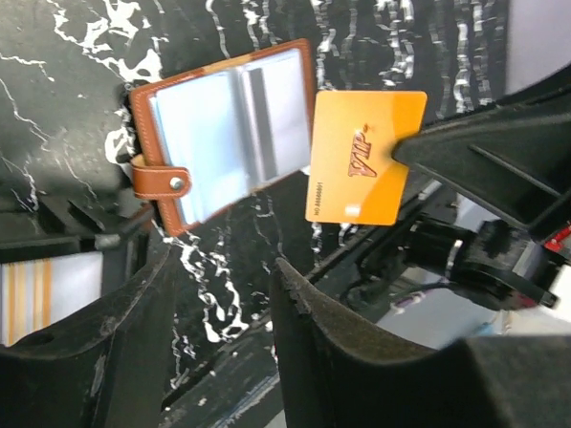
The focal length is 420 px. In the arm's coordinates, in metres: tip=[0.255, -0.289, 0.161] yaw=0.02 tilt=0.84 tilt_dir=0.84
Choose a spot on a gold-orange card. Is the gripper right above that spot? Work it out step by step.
Gold-orange card: at (364, 120)
Spot straight below the gripper: (85, 185)
Error right in the picture ≈ 0.106 m
Error up in the picture ≈ 0.043 m
Picture right, in the arm's axes = (cos(yaw), sin(yaw)) = (cos(0.02), sin(0.02)) = (1.000, 0.020)
Picture up, in the arm's axes = (-sin(yaw), cos(yaw)) = (-0.020, 1.000)
Move = error right × picture right + error up × picture up = 0.106 × (1.000, 0.020) + 0.043 × (-0.020, 1.000) = (0.105, 0.045) m
Target = tip + move = (0.255, -0.289) + (0.105, 0.045) = (0.360, -0.244) m
Distance to move = √(0.105² + 0.045²) = 0.114 m
Lined up (within 0.02 m)? 0.114 ≥ 0.02, so no
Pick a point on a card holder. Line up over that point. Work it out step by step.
Card holder: at (224, 116)
Spot straight below the gripper: (85, 185)
Error right in the picture ≈ 0.097 m
Error up in the picture ≈ 0.039 m
Picture right, in the arm's axes = (cos(yaw), sin(yaw)) = (cos(0.02), sin(0.02)) = (1.000, 0.020)
Picture up, in the arm's axes = (-sin(yaw), cos(yaw)) = (-0.020, 1.000)
Move = error right × picture right + error up × picture up = 0.097 × (1.000, 0.020) + 0.039 × (-0.020, 1.000) = (0.096, 0.041) m
Target = tip + move = (0.255, -0.289) + (0.096, 0.041) = (0.351, -0.248) m
Distance to move = √(0.096² + 0.041²) = 0.104 m
Lined up to begin with (within 0.02 m)? 0.104 ≥ 0.02, so no
